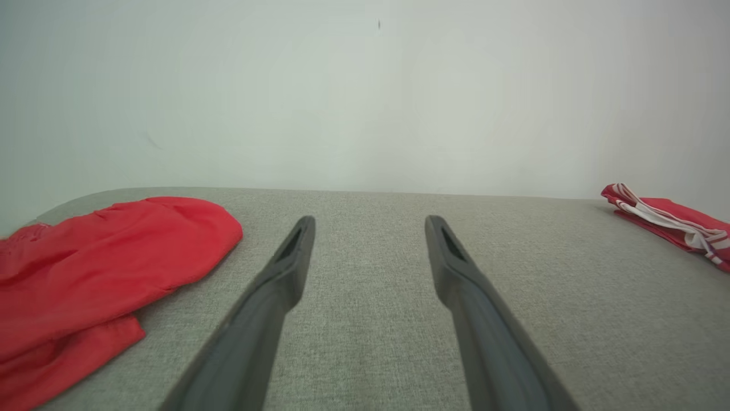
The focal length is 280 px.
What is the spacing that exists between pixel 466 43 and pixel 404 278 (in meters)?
0.46

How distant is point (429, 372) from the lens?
16.9cm

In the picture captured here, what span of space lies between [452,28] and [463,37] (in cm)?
2.6

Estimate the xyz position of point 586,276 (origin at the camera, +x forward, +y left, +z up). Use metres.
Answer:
(0.262, -0.220, -0.059)

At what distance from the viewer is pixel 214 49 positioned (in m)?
0.43

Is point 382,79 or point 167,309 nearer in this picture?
point 167,309

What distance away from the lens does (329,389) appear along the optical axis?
0.16 meters

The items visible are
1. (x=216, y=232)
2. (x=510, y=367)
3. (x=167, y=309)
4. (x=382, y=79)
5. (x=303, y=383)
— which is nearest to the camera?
(x=510, y=367)

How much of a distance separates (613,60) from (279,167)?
27.41 inches

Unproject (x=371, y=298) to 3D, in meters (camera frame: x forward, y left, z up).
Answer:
(0.214, -0.005, -0.064)

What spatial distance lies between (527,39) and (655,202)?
0.35 meters

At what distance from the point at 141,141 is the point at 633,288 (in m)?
0.74

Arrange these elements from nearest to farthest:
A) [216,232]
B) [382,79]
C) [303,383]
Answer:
1. [303,383]
2. [216,232]
3. [382,79]

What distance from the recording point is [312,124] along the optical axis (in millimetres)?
507

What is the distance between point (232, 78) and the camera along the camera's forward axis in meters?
0.46

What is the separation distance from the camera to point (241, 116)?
1.593ft

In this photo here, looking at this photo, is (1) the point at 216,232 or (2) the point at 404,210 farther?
(2) the point at 404,210

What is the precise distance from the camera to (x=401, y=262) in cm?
25.5

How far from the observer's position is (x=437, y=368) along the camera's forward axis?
0.562ft

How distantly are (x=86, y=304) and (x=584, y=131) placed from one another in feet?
2.66

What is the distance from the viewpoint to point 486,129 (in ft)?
1.80

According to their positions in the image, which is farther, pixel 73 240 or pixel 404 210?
pixel 404 210

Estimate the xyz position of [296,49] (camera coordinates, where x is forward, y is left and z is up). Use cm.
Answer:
(44.8, 11.4, 28.1)
